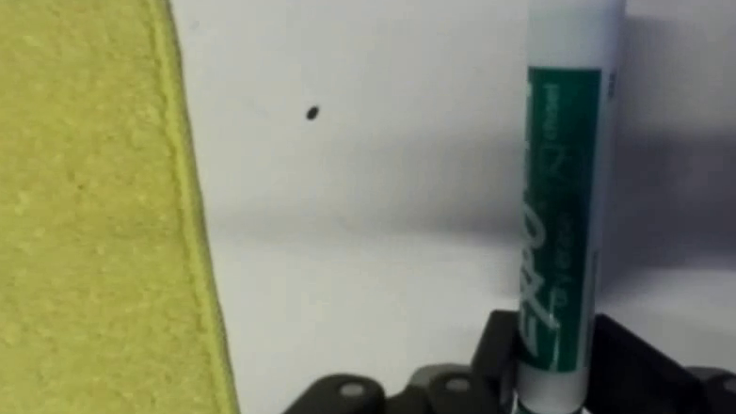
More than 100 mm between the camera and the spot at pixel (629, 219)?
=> Yes.
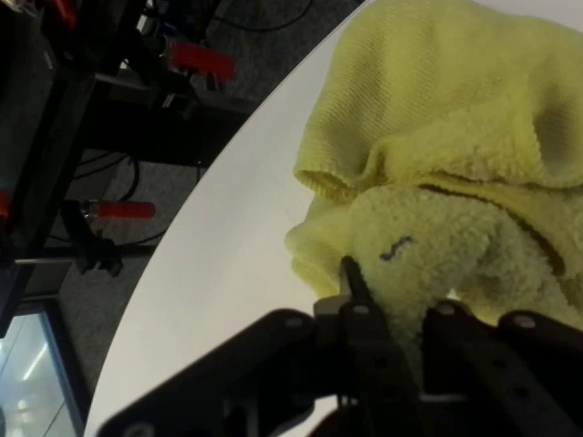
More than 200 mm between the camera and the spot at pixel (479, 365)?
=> No.
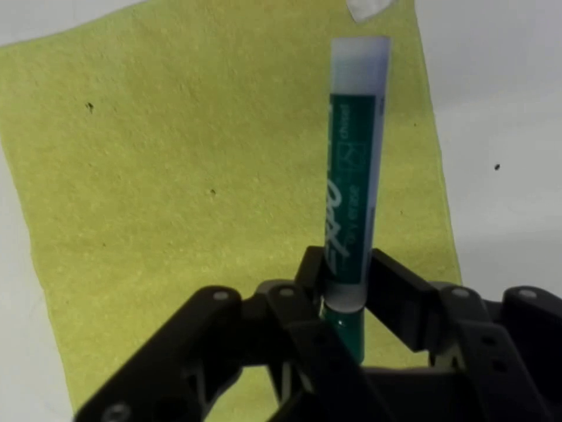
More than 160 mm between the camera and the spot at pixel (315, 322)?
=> No.
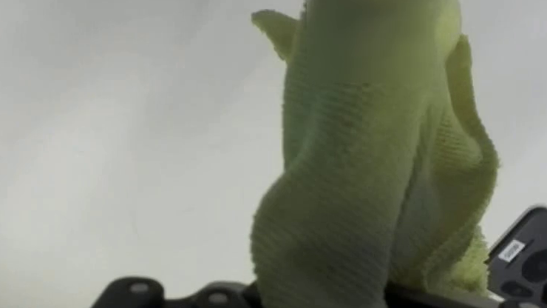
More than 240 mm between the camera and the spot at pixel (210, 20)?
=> Yes.
